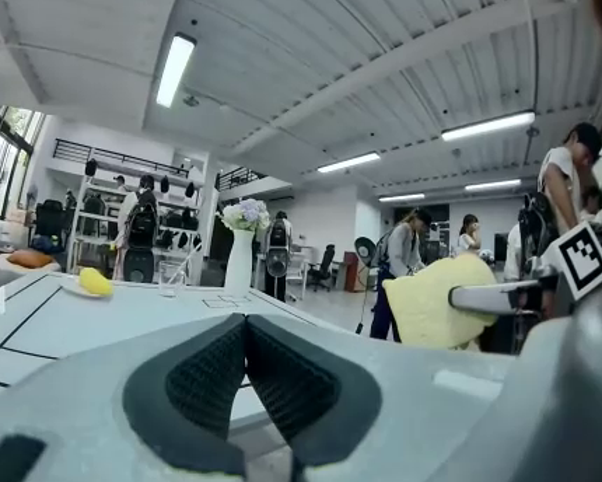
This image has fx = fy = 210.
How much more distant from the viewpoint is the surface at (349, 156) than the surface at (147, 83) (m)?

2.50 meters.

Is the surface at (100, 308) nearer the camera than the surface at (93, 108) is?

Yes.

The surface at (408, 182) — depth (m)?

5.50 meters.

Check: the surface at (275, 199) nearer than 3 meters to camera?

No.

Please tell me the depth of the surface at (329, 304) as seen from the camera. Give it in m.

4.16 meters.

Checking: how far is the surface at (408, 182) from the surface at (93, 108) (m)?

7.25 meters.

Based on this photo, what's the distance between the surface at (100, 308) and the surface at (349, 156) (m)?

4.57 meters.

